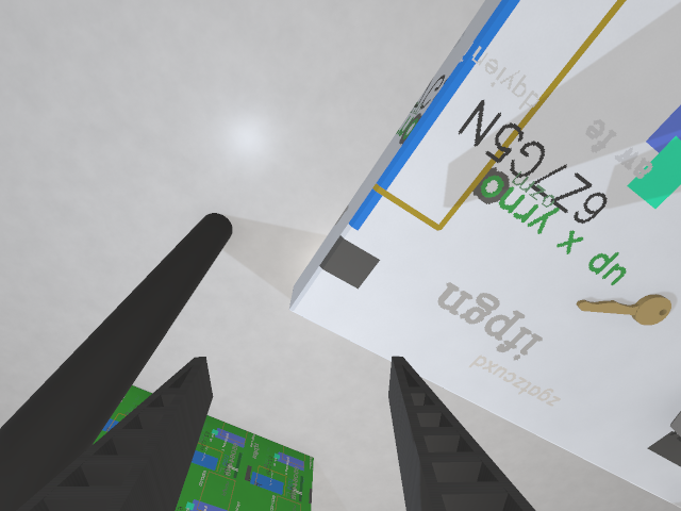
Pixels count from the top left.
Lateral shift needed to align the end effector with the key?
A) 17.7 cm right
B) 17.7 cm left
A)
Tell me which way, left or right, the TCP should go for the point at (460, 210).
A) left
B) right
B)
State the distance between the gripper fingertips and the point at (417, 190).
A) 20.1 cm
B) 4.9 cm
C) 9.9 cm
C)
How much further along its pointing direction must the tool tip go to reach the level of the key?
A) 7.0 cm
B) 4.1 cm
A)
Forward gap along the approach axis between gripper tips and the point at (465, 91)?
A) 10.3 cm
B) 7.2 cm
B)
